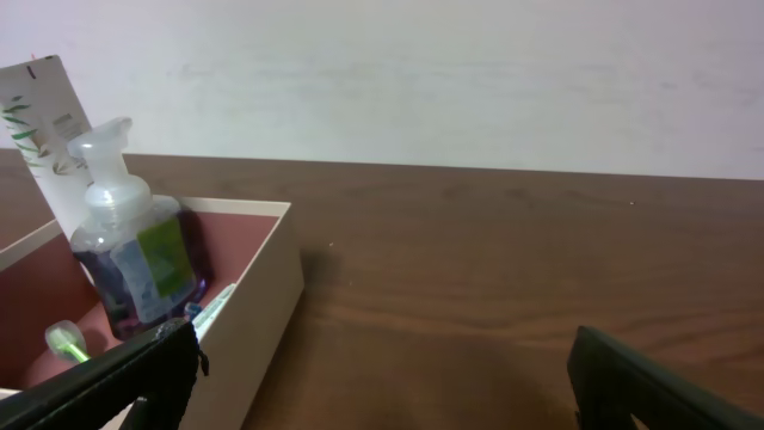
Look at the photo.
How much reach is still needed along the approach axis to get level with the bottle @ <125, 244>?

About 168 millimetres.

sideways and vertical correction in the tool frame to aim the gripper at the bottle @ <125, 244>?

Left by 182 millimetres; down by 63 millimetres.

